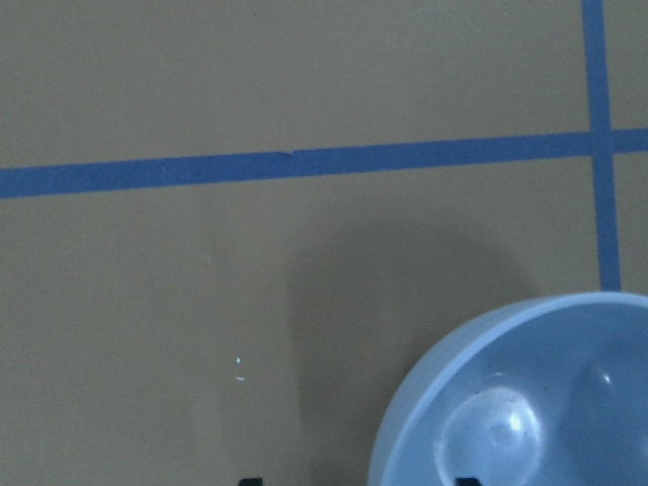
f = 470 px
[INFO] camera-to-point at (278, 117) distance: 6.8 inches.
[INFO] camera depth of the point at (184, 86): 6.6 inches.
[INFO] distance the point at (600, 360) to the point at (278, 117): 5.8 inches.
[INFO] the point at (600, 360) distance from lens: 6.7 inches.
[INFO] camera range to the point at (211, 94): 6.7 inches.
